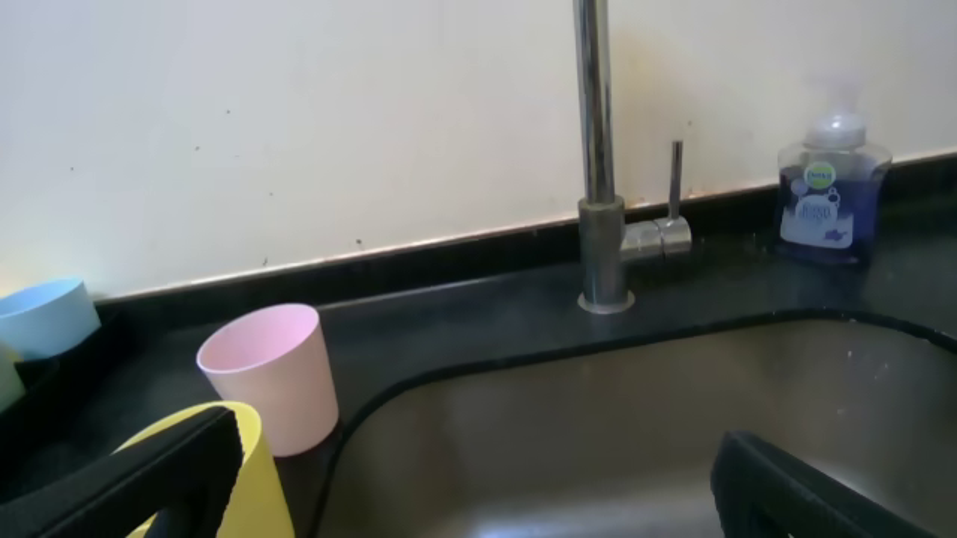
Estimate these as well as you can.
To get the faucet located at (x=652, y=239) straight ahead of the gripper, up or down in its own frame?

It's down in the gripper's frame.

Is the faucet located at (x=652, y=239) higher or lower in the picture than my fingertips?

In the picture, the faucet located at (x=652, y=239) appears higher than the fingertips.

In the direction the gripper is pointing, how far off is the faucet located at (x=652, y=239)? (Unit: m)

Around 0.314 m forward.

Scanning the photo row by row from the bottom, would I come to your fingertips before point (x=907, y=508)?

No.

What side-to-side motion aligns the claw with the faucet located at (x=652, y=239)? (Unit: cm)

From here, 14.4 cm right.

